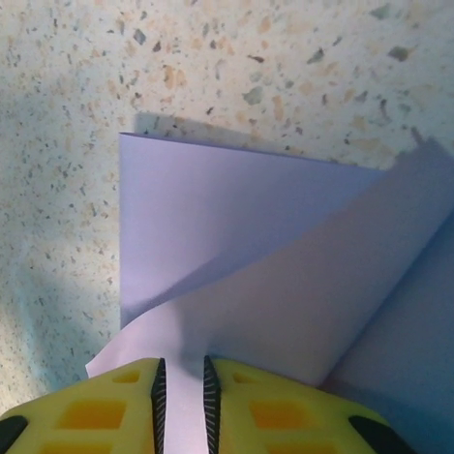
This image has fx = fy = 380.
Determine how far the end effector tips are from the paper near <331, 234>. Measure in cm. 4.9 cm
